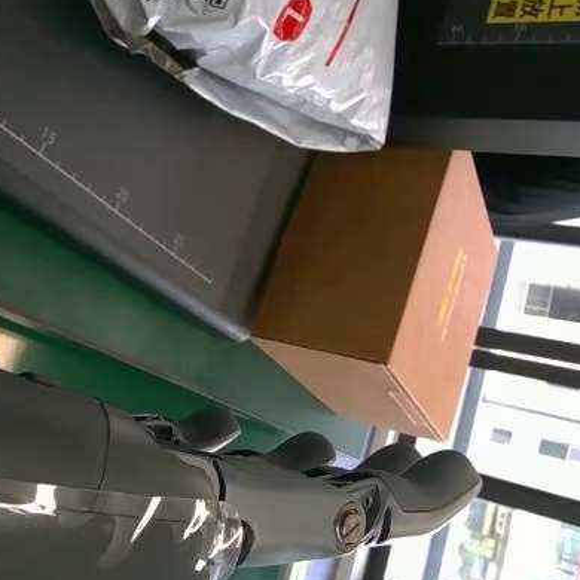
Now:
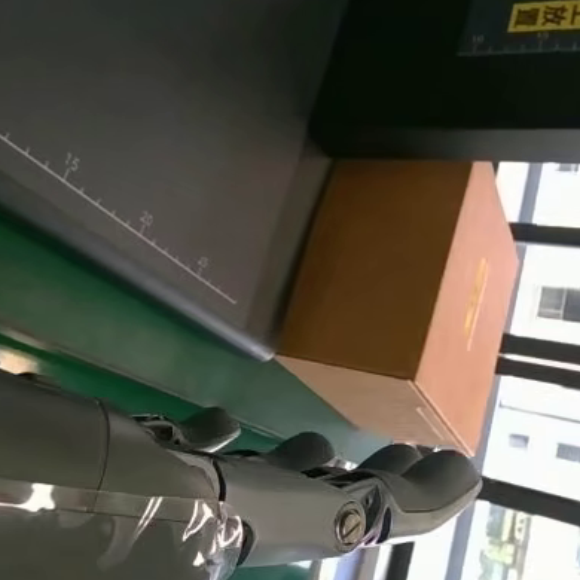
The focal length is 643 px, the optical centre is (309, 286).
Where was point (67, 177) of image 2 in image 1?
[46, 153]
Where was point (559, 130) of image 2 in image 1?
[536, 120]
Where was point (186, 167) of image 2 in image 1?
[164, 146]
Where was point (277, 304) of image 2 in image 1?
[253, 287]
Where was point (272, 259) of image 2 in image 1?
[250, 241]
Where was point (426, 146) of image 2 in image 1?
[404, 134]
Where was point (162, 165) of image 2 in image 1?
[140, 144]
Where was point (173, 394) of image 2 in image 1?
[149, 372]
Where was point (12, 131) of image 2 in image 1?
out of view
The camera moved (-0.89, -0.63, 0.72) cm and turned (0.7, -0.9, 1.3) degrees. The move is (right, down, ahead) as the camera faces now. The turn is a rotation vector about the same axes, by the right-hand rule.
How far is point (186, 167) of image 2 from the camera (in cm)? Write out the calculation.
In image 1: (164, 146)
Lens distortion: small
Corrected for the turn = (164, 146) rotated by (-0.7, 0.9, -1.3) degrees = (172, 158)
Disparity in x = 172 − 186 = -14 px
Pixels from centre = 172 − 309 = -137 px
Depth = (focal length × move right − pixels from centre × move ahead) / disparity = (643 × (-0.89) − (-137) × 0.72) / (-14) = (-572.27 − (-98.64)) / (-14) = -473.63 / (-14) = 33.8 cm
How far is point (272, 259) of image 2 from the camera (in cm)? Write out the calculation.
In image 1: (250, 241)
Lens distortion: small
Corrected for the turn = (250, 241) rotated by (-0.7, 0.9, -1.3) degrees = (259, 250)
Disparity in x = 259 − 272 = -13 px
Pixels from centre = 259 − 309 = -50 px
Depth = (focal length × move right − pixels from centre × move ahead) / disparity = (643 × (-0.89) − (-50) × 0.72) / (-13) = (-572.27 − (-36)) / (-13) = -536.27 / (-13) = 41.3 cm
